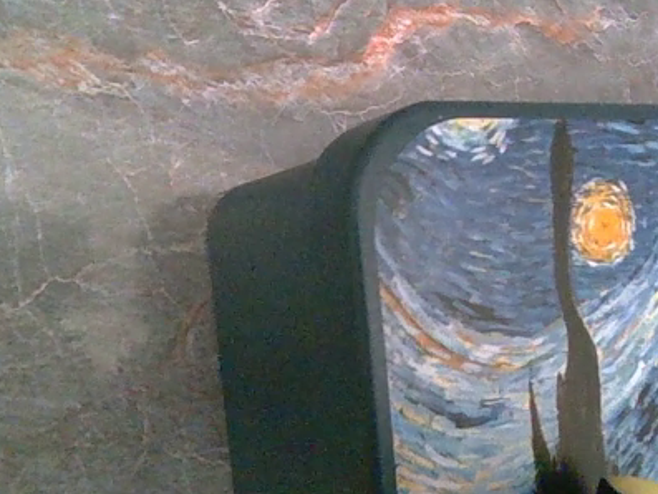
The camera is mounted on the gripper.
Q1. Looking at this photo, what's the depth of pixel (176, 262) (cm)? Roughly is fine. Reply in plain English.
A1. Along the camera's viewing axis, pixel (176, 262) is 14 cm out.

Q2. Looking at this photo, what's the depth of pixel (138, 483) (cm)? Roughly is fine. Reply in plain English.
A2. Along the camera's viewing axis, pixel (138, 483) is 14 cm out.

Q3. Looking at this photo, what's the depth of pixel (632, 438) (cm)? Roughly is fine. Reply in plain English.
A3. Along the camera's viewing axis, pixel (632, 438) is 9 cm out.

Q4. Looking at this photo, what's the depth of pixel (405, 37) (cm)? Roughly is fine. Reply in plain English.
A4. Along the camera's viewing axis, pixel (405, 37) is 17 cm out.

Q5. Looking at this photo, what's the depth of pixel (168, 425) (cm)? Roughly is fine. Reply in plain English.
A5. Along the camera's viewing axis, pixel (168, 425) is 14 cm out.

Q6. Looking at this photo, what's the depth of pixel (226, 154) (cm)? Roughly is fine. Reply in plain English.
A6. Along the camera's viewing axis, pixel (226, 154) is 15 cm out.

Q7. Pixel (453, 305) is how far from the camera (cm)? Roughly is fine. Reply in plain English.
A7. Pixel (453, 305) appears at a camera distance of 8 cm.

